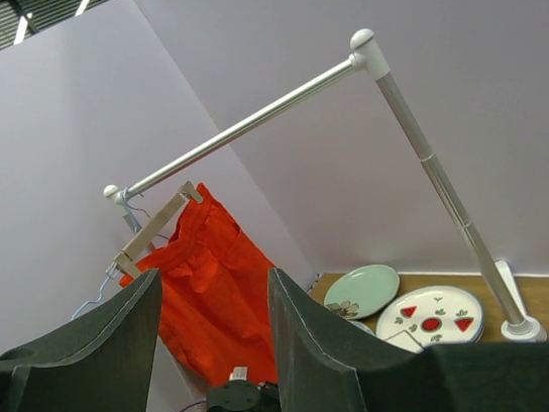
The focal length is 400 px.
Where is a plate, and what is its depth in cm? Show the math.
Position in the image: (438, 314)
Edge pixels: (377, 322), (482, 310)
Span in pixels = sqrt((482 - 377)^2 + (322 - 310)^2) = 106 px
Actual span ≈ 20.0 cm
Distance from the camera = focal length * actual span / span in pixels = 400 * 20.0 / 106 = 75.5 cm
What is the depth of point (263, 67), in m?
0.87
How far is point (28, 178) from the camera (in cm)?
80.0
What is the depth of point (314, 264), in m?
1.21
